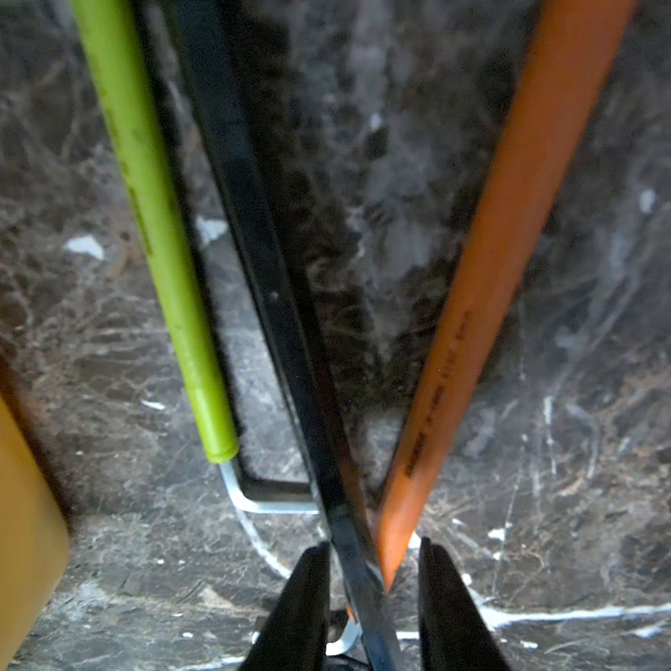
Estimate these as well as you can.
Under 0.2 metres from my fingertips to the orange-sleeved hex key?
Answer:
yes
